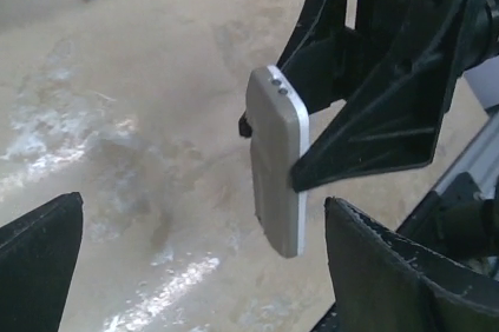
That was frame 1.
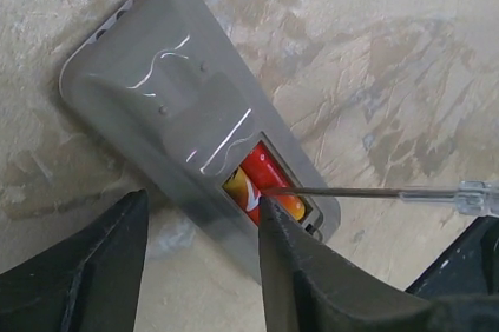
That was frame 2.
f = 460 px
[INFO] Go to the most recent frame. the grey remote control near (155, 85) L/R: left
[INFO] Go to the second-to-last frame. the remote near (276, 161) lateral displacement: right 3.5 centimetres
